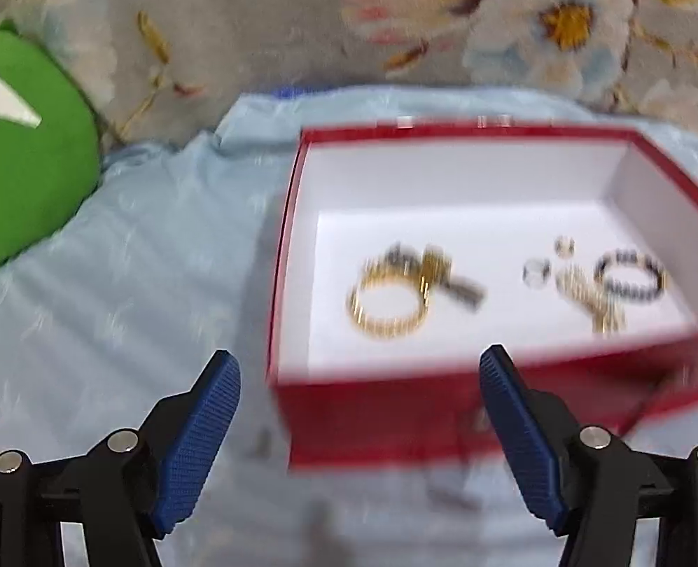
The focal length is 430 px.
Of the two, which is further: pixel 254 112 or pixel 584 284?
pixel 254 112

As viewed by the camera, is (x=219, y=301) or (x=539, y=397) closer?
(x=539, y=397)

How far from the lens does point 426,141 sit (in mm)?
349

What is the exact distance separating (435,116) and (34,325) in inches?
17.92

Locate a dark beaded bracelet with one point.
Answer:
(630, 271)

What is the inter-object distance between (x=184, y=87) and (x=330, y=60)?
0.176m

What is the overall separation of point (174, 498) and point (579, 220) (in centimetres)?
41.1

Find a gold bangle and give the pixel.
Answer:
(385, 306)

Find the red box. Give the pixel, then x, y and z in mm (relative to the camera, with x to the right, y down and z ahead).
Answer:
(391, 421), at (19, 64, 192)

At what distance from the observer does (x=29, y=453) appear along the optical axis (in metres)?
0.218

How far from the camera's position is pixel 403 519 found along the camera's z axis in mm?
200

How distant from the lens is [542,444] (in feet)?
0.248

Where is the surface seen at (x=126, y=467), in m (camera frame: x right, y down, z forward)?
(-0.042, 0.036, 0.068)

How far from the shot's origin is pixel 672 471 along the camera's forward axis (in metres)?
0.066

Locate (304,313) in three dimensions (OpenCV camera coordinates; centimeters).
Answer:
(-3.0, 2.0, 28.8)

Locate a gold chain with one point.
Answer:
(595, 303)

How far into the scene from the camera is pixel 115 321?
311mm

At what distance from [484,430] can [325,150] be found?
0.839 ft

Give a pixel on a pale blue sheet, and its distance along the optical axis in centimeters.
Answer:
(77, 345), 29.1 centimeters

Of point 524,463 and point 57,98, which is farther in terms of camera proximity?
point 57,98

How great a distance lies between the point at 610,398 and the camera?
19.3 cm

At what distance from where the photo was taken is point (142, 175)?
1.476 feet
